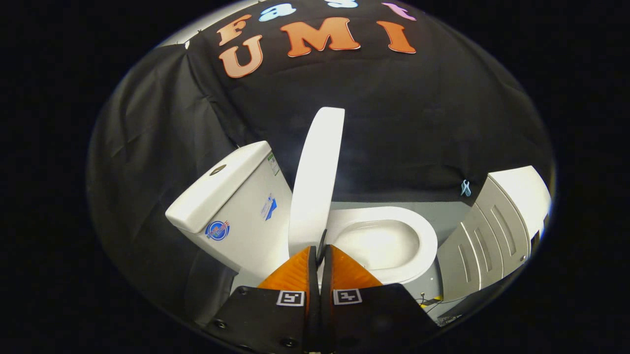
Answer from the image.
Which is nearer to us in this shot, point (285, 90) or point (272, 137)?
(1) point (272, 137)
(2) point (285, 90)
2

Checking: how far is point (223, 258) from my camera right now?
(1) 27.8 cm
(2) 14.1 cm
1

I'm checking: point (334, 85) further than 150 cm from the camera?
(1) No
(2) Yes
1

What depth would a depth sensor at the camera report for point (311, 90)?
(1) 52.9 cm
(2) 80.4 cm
2

